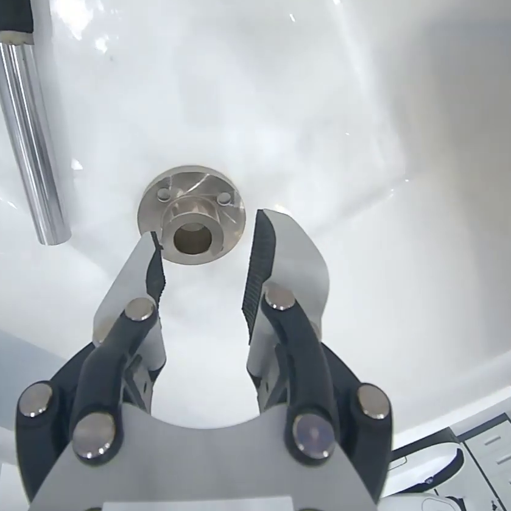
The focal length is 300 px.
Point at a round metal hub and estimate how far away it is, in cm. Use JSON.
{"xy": [194, 208], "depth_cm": 15.8}
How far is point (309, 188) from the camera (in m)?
0.169
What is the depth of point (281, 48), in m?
0.130
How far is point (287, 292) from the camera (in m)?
0.089
